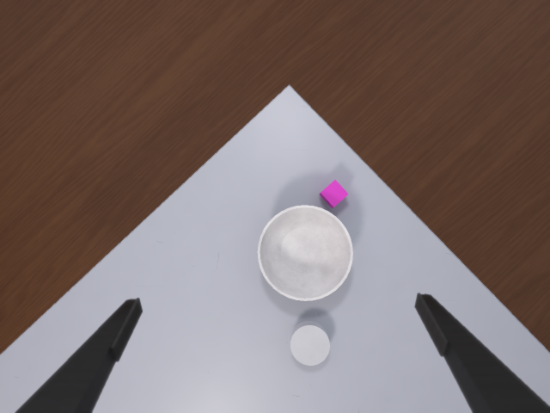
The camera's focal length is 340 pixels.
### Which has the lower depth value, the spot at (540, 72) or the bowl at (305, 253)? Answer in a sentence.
In this photo, of the spot at (540, 72) and the bowl at (305, 253), the one closer to the camera is the bowl at (305, 253).

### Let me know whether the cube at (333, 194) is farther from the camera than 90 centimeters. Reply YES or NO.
NO

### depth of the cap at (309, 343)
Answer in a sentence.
From where the picture was taken, the cap at (309, 343) is about 41.5 centimeters away.

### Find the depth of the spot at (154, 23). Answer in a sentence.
The z-distance from the camera to the spot at (154, 23) is 129.3 centimeters.

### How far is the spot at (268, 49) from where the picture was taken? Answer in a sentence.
The spot at (268, 49) appears at a camera distance of 126.1 centimeters.

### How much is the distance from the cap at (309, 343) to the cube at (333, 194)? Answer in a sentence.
The distance from the cap at (309, 343) to the cube at (333, 194) is 18.5 centimeters.

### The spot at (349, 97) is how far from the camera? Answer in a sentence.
The spot at (349, 97) lies at roughly 123.3 centimeters from the camera.

